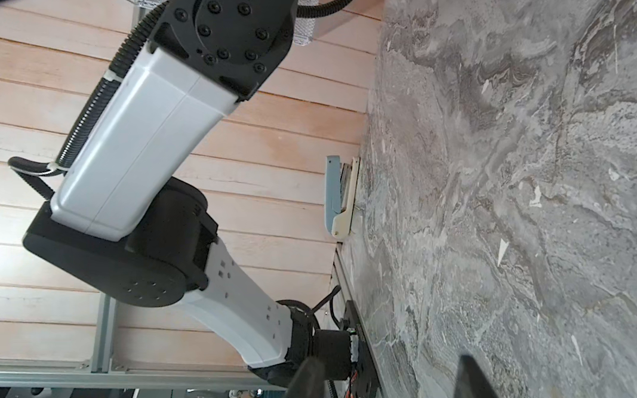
The extra depth of the surface at (292, 252) over the surface at (251, 77) is 68.7 cm.
The camera is separated from the surface at (514, 380) by 25.3 cm.
The Euclidean distance from the surface at (292, 252) to the surface at (40, 397) measures 60.5 cm.
The camera is separated from the surface at (200, 309) by 43.0 cm.
From the lens, the surface at (630, 333) is about 16.8 cm away.
The surface at (514, 380) and the surface at (630, 333) sit about 9.9 cm from each other.
The 3D distance between the surface at (251, 77) and the surface at (45, 323) comes to 87.1 cm.
